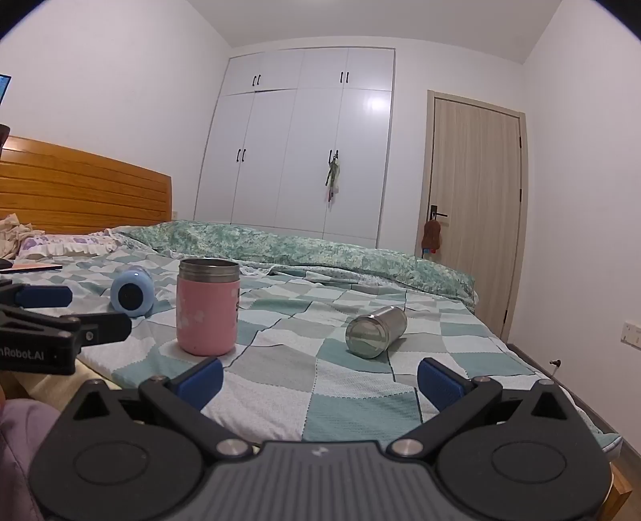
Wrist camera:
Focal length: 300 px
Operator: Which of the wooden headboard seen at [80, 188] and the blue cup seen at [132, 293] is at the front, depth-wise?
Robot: The blue cup is closer.
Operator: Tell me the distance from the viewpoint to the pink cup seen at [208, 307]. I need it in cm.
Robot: The depth is 33 centimetres.
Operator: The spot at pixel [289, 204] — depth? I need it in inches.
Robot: That's 96 inches.
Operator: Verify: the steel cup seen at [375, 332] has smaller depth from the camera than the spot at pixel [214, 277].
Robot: nope
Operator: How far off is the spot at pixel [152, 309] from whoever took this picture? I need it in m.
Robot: The spot at pixel [152, 309] sits about 0.49 metres away.
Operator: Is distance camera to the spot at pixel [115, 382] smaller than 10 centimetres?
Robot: nope
